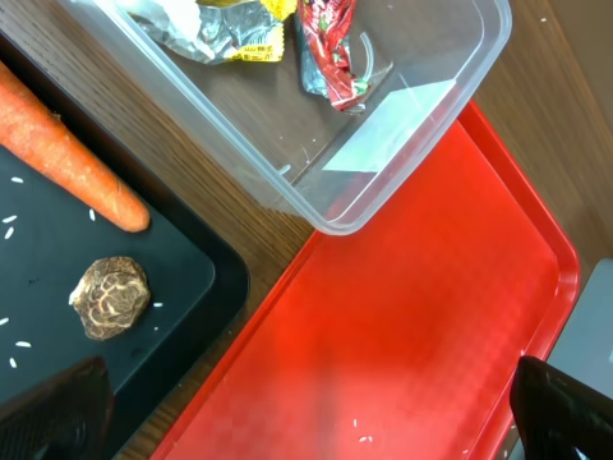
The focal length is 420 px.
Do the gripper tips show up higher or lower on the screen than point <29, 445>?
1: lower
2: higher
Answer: 2
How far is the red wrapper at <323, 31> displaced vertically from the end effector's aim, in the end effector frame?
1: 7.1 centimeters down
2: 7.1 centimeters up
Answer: 2
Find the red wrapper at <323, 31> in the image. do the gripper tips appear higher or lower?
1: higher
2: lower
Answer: 2
